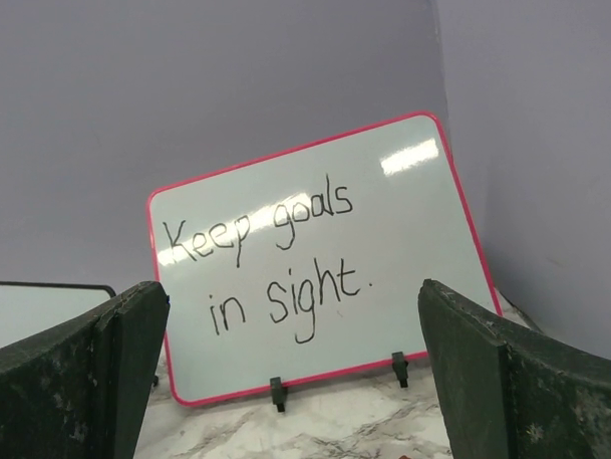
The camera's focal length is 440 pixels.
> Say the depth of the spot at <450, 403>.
0.116 m
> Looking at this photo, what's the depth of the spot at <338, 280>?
0.544 m
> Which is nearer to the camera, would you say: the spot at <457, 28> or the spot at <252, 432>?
the spot at <252, 432>
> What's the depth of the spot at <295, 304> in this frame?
0.548 m
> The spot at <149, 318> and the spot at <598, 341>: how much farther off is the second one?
0.343 m
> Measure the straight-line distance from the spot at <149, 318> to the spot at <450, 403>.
0.090 m
